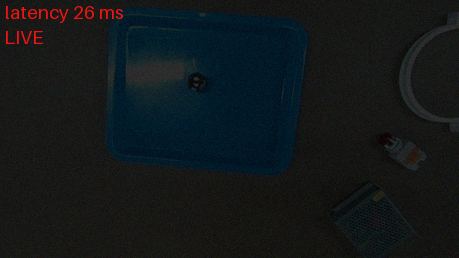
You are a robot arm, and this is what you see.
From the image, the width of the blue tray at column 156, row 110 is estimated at 33.5 centimeters.
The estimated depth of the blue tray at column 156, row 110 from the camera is 61.9 centimeters.
